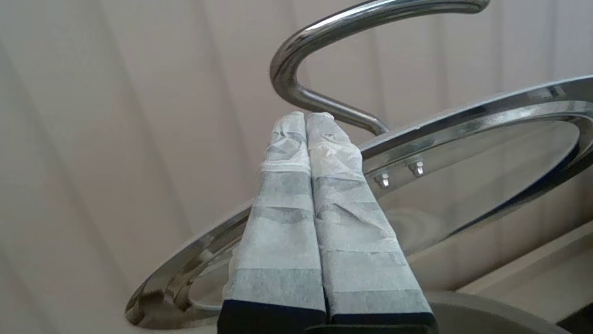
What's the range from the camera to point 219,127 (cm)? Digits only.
33.7

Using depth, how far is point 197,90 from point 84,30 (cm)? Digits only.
9.0

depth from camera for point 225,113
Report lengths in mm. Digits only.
333

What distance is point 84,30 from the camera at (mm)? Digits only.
270

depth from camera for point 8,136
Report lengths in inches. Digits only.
11.0

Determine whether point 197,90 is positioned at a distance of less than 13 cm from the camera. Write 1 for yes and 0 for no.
0

